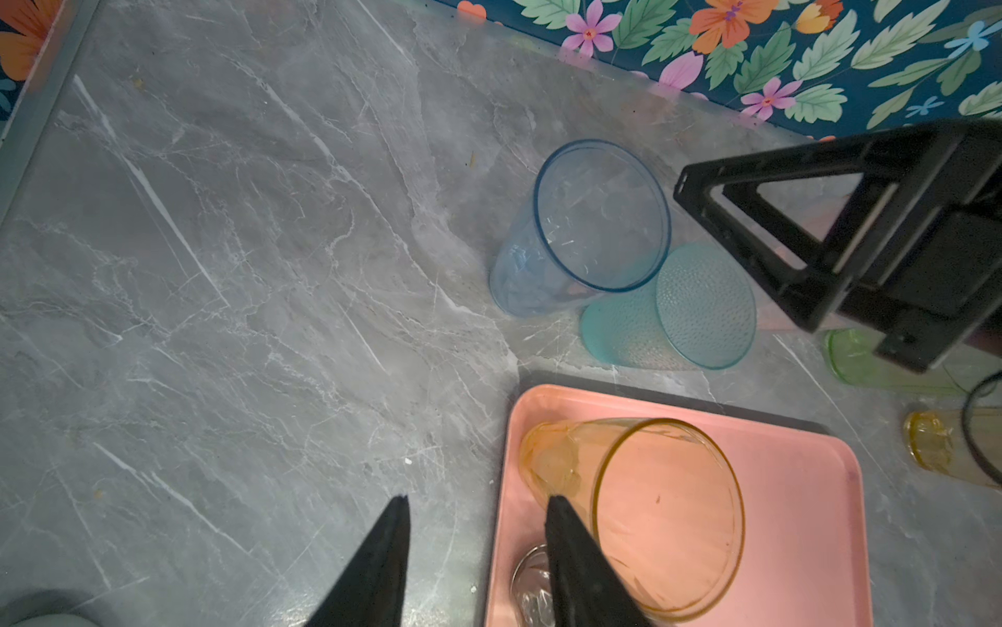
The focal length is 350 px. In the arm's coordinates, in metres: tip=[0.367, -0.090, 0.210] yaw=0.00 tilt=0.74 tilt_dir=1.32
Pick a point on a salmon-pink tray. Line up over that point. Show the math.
Salmon-pink tray: at (801, 580)
Spot straight below the gripper: (421, 449)
Gap right in the picture ≈ 0.365 m
Gap up in the picture ≈ -0.119 m
Picture right, in the arm's axes = (cos(yaw), sin(yaw)) = (cos(0.00), sin(0.00)) = (1.000, 0.000)
Picture up, in the arm's axes = (-sin(yaw), cos(yaw)) = (0.000, 1.000)
Move = gap right × picture right + gap up × picture up = 0.365 × (1.000, 0.000) + (-0.119) × (0.000, 1.000) = (0.365, -0.119) m
New position = tip + move = (0.367, -0.090) + (0.365, -0.119) = (0.732, -0.209) m
Length of the move = √(0.365² + (-0.119)²) = 0.384 m
Lined up before moving (within 0.02 m)? 0.384 ≥ 0.02, so no
